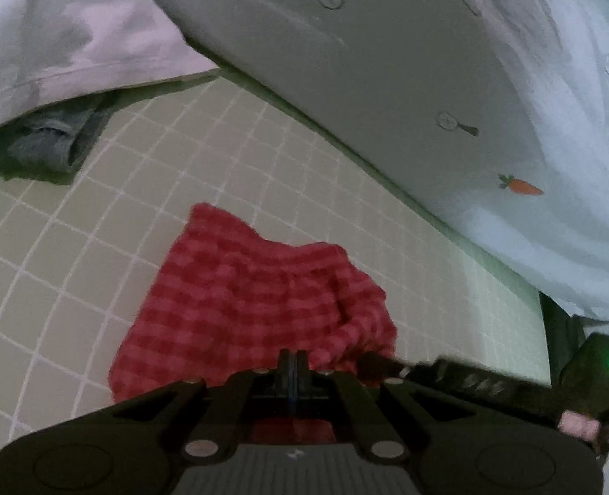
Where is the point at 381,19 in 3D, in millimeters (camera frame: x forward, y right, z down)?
(248, 78, -231)

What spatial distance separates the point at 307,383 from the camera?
0.321ft

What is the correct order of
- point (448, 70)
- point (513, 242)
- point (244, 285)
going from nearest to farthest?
point (244, 285), point (448, 70), point (513, 242)

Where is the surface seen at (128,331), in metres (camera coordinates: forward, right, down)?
(0.170, -0.111, 0.051)

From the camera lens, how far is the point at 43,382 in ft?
0.41

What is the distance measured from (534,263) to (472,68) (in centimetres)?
40.3

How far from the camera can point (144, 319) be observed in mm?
174

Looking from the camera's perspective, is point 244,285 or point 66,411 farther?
point 244,285

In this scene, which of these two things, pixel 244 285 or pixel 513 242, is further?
pixel 513 242

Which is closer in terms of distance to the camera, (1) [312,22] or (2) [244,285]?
(2) [244,285]

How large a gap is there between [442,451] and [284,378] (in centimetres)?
6.0

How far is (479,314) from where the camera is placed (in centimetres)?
41.2

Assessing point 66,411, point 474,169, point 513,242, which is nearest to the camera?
point 66,411

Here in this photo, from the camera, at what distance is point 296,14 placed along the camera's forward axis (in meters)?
0.27

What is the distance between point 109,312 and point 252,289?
102 millimetres

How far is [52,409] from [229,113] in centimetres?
32.8

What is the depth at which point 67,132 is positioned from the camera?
0.612 ft

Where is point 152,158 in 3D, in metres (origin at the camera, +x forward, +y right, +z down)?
(0.247, -0.132, -0.080)

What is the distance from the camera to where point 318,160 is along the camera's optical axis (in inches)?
14.45

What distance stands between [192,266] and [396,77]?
28.4 cm

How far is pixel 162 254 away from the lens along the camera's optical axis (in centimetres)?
21.2

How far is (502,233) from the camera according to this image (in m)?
0.44

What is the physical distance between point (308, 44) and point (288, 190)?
0.17m
